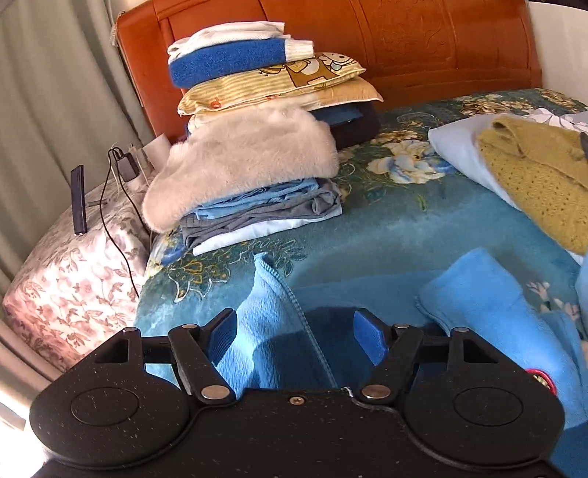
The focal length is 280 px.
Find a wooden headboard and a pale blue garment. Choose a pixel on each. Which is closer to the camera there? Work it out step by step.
Wooden headboard: pixel (421, 50), depth ~ 67.5 cm
Pale blue garment: pixel (282, 191), depth ~ 39.9 cm
Compare the depths: 39.9 < 67.5
Answer: pale blue garment
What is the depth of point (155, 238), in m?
0.535
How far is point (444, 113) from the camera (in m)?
0.669
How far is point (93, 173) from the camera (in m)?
0.822
